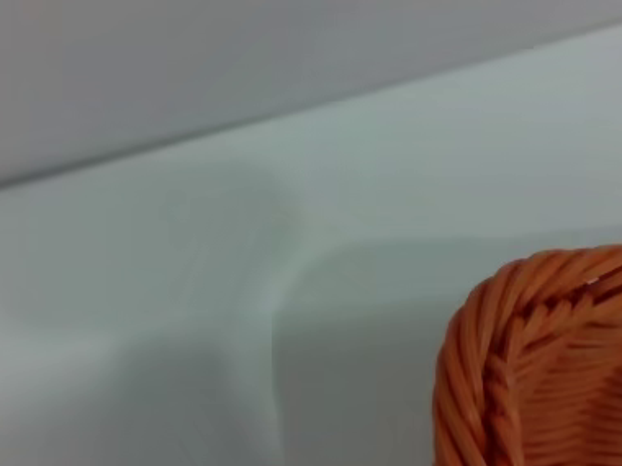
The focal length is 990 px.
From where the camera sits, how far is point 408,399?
0.296 meters

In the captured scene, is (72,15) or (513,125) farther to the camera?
(513,125)

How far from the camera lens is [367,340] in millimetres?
302

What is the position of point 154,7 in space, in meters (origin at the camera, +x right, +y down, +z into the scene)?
(-0.040, -0.057, 0.256)

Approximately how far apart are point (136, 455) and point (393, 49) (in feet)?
0.486

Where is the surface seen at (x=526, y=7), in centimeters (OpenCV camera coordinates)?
(6.8, -7.1, 32.6)

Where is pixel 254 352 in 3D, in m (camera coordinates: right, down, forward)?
(-0.017, 0.036, 0.296)

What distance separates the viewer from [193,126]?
31.8cm

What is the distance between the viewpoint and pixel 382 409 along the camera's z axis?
0.965ft

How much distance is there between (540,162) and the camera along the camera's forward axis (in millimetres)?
334

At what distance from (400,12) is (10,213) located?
0.132 meters

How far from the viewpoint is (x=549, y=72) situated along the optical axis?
348 mm

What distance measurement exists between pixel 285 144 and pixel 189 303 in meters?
0.063

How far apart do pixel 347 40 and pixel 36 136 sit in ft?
0.317

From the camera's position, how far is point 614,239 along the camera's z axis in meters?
0.326

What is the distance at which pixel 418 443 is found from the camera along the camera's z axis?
29.2 cm

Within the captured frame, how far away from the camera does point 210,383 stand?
0.291 meters

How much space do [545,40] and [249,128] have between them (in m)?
0.108

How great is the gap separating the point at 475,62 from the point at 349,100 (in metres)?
0.047

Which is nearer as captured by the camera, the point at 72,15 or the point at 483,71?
the point at 72,15
